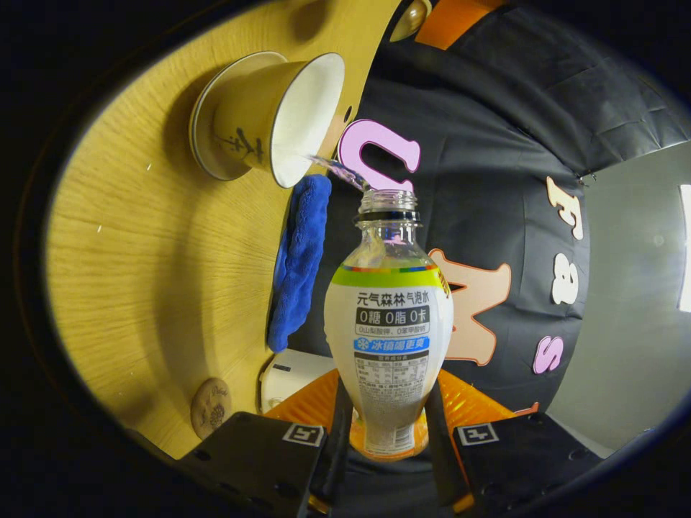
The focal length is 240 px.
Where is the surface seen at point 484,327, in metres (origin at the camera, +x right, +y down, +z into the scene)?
(0.441, 0.257, 0.620)

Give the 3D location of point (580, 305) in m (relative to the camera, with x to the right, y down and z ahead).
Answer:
(1.163, 0.267, 0.688)

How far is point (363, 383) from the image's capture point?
0.08 meters

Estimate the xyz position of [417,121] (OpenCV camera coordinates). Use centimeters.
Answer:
(19.3, -47.7, 56.4)

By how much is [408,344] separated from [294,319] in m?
0.30

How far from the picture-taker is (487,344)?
0.61 m

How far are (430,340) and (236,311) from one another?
213mm

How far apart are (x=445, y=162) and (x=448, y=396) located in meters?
0.71

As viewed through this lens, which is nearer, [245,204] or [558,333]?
[245,204]

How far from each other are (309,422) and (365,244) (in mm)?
88

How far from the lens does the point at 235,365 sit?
22.0cm

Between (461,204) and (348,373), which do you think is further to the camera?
(461,204)

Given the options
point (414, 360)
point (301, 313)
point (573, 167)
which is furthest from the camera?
point (573, 167)

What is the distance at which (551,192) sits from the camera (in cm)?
60.4

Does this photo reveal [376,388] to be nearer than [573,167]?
Yes

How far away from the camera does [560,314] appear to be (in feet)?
2.21

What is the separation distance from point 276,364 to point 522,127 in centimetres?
111.2

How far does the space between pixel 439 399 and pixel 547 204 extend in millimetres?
933

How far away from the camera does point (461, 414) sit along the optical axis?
6.7 cm

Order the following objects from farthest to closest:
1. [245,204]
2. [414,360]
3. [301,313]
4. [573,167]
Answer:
[573,167]
[301,313]
[245,204]
[414,360]

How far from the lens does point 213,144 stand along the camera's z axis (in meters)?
0.10

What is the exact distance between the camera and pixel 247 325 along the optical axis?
260 mm

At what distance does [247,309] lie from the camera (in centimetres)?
25.5
